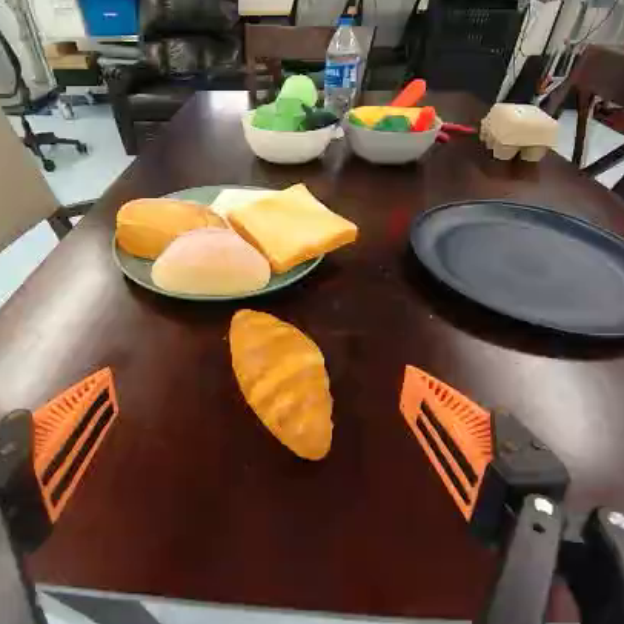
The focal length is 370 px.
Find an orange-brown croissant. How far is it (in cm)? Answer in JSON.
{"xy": [283, 385], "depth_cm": 25.0}
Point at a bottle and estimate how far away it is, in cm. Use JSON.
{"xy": [343, 66], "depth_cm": 67.6}
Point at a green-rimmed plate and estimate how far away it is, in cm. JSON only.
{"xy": [136, 269], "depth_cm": 39.9}
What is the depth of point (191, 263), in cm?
33.3
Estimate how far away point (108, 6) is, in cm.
282.2
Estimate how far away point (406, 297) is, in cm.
37.9
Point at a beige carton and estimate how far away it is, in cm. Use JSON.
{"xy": [520, 131], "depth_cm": 62.2}
